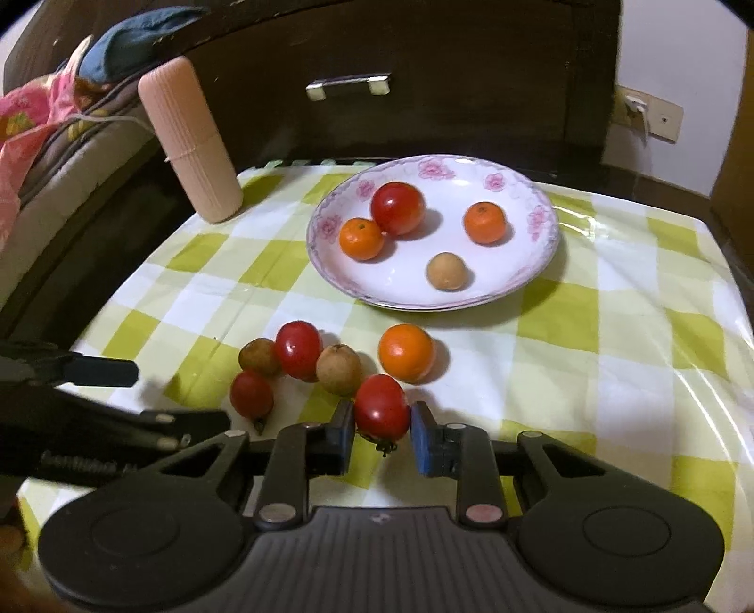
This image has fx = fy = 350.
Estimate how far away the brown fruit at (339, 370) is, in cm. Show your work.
Real size ≈ 2.8 cm
Endpoints: (328, 393), (351, 348)
Size in the image = √((351 − 328)² + (393 − 348)²) = 51 px
Distance from the camera = focal length × real size / size in the image = 350 × 2.8 / 51 = 19.2 cm
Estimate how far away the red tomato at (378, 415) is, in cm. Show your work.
Real size ≈ 2.6 cm
Endpoints: (361, 436), (402, 389)
Size in the image = √((402 − 361)² + (436 − 389)²) = 62 px
Distance from the camera = focal length × real size / size in the image = 350 × 2.6 / 62 = 14.7 cm
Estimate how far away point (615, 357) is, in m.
0.184
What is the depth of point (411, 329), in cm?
19.3
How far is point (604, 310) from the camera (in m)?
0.206
